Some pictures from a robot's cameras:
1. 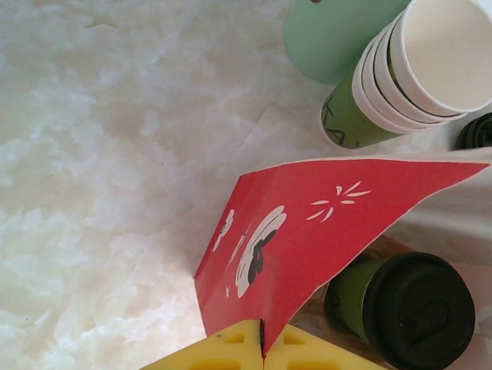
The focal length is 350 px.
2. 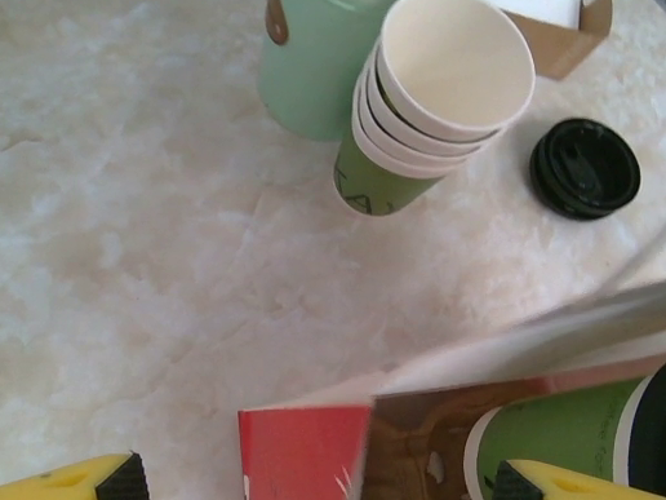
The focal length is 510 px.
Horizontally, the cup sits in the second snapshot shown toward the right.
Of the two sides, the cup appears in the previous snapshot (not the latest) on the right.
